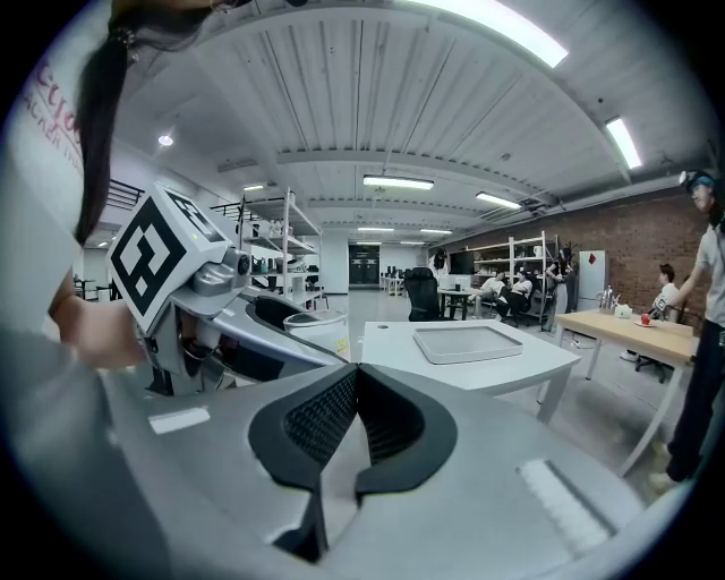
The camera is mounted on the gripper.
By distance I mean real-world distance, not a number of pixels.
The distance from the point at <434, 203> to the point at <280, 213> is 3.60 meters.
Out of the point at <487, 349> and the point at <280, 213>, closest to the camera is the point at <487, 349>.
Going straight from the point at <487, 349> to the point at <493, 221> covers 5.10 meters.
In this image, the depth of the point at <370, 354> is roughly 0.53 meters.
Ranking the point at <438, 141> and the point at <434, 203> by depth, the farther comes out as the point at <434, 203>.
